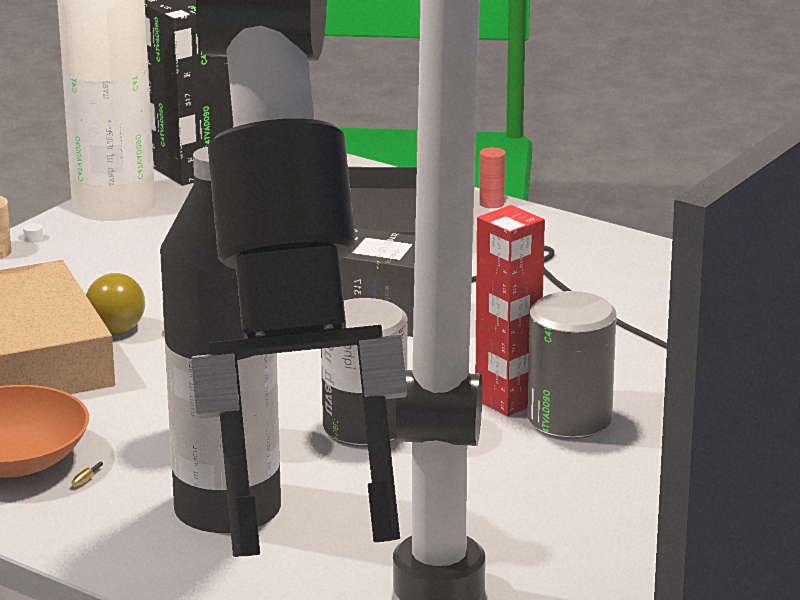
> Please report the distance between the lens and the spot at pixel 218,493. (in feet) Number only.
6.1
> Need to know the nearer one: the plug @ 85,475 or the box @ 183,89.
plug
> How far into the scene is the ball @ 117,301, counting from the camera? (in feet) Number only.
7.1
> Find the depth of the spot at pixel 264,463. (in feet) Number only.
6.1
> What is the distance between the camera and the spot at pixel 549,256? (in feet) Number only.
7.7
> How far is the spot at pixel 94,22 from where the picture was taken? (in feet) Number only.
7.7
